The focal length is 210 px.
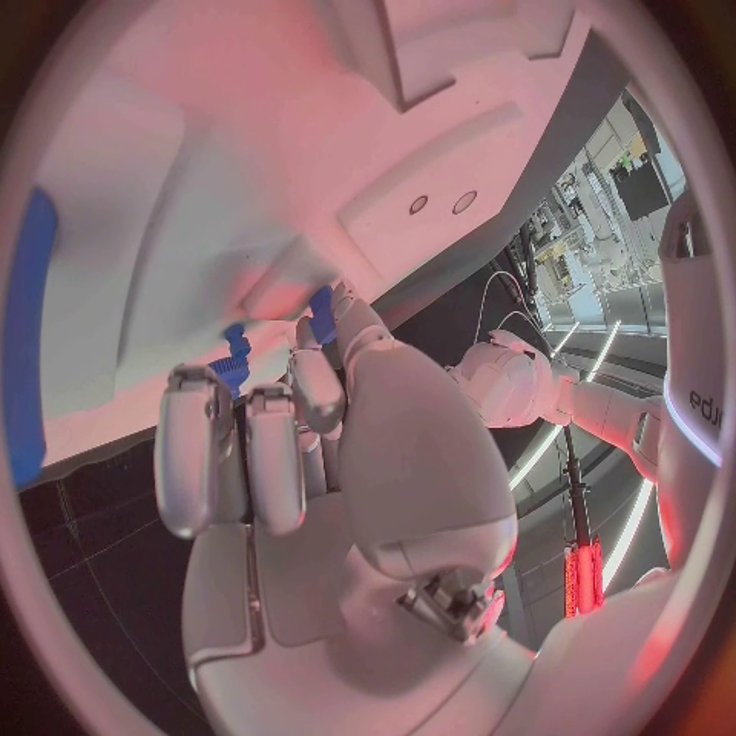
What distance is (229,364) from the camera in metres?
0.145

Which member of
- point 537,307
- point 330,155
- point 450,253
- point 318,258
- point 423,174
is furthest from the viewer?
point 537,307

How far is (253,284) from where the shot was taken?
0.099 meters

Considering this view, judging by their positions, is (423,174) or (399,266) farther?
(399,266)

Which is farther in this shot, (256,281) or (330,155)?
(256,281)

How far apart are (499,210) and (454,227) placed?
0.095m

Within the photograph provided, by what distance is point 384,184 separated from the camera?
8.5 centimetres

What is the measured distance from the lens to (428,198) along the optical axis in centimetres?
10.4

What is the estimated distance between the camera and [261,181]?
2.15 inches

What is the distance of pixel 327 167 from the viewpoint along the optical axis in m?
0.065

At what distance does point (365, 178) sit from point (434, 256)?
0.532ft

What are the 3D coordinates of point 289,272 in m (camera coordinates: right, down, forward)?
(-0.038, -0.040, 0.102)

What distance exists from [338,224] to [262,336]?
10.1cm

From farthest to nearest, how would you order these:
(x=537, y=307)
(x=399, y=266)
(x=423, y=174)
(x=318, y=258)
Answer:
(x=537, y=307) → (x=399, y=266) → (x=318, y=258) → (x=423, y=174)

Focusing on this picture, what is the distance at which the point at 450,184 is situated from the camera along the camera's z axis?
0.099 meters

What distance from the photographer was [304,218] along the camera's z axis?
82mm

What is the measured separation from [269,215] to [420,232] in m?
0.114

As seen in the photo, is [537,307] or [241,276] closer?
[241,276]

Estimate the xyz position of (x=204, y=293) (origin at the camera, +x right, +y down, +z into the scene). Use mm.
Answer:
(-73, -28, 78)

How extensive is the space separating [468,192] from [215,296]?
0.167 meters

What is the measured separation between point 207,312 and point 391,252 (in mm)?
127

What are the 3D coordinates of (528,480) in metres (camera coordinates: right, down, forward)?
(2.640, 1.439, 2.451)

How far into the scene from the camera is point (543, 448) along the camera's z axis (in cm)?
188.5
